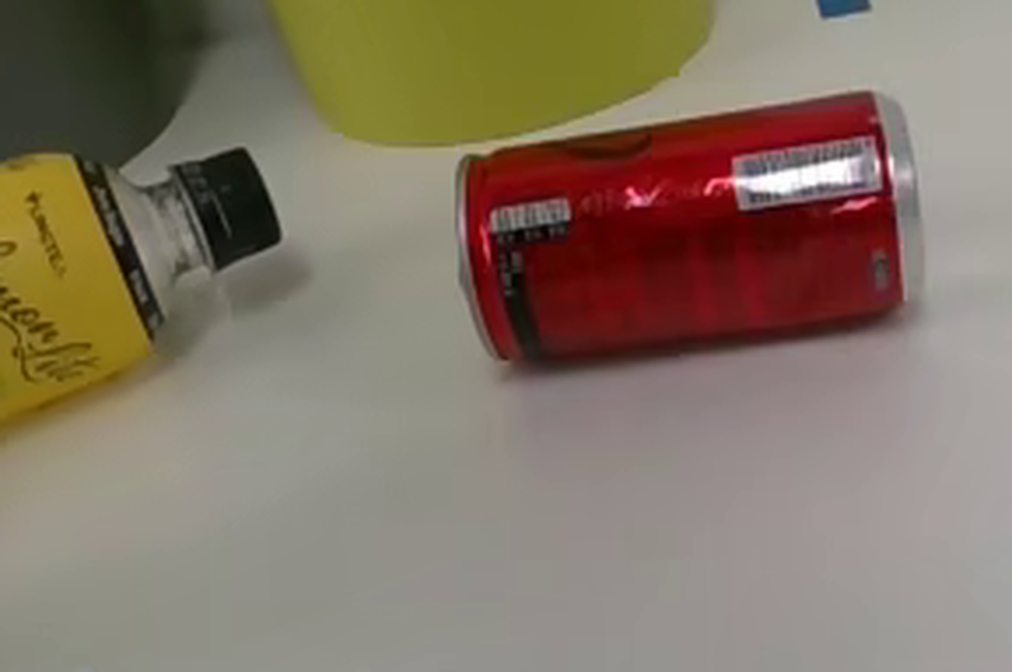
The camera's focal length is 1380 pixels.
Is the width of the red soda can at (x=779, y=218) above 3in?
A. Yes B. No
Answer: B
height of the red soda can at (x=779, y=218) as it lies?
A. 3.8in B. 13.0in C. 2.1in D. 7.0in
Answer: C
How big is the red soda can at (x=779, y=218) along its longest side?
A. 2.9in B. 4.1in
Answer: B
